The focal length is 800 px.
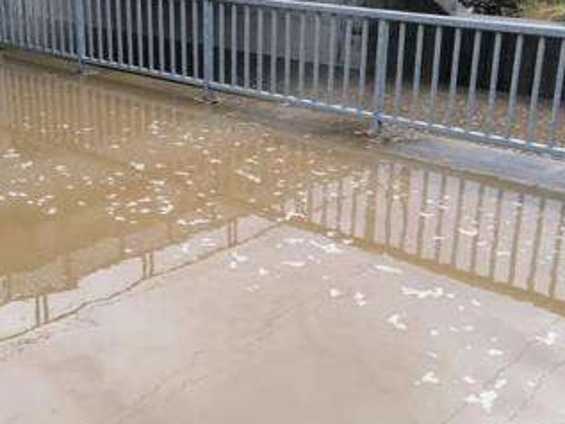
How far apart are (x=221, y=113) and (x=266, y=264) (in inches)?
135

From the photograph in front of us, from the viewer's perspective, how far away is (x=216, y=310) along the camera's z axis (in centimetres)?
381

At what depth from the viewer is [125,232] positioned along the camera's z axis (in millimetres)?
4701

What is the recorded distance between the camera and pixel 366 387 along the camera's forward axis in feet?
10.6

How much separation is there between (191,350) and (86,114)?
14.0 ft

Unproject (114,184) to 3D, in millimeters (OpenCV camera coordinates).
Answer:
(-1150, -190, 5487)

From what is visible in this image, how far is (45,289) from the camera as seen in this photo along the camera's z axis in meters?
3.97

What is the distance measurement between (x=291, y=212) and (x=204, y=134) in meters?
1.93

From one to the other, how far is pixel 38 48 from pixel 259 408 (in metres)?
7.18

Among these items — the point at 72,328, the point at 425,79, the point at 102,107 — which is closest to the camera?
the point at 72,328

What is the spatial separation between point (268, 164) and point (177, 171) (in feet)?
2.33

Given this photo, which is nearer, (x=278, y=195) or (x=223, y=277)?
(x=223, y=277)

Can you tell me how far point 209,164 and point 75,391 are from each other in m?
3.08

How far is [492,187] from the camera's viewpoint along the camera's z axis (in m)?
5.69

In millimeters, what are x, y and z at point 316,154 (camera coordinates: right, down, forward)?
(268, -461, 6365)

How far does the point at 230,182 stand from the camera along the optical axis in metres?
5.64

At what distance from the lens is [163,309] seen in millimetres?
3806

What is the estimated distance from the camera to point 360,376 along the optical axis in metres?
3.29

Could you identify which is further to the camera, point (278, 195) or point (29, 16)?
point (29, 16)

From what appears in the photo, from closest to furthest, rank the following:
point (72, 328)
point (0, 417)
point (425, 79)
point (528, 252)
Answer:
1. point (0, 417)
2. point (72, 328)
3. point (528, 252)
4. point (425, 79)

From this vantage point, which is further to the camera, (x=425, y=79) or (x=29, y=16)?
(x=425, y=79)

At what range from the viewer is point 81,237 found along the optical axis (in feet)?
15.1

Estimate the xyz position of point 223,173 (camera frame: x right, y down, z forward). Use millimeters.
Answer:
(-428, -280, 5826)
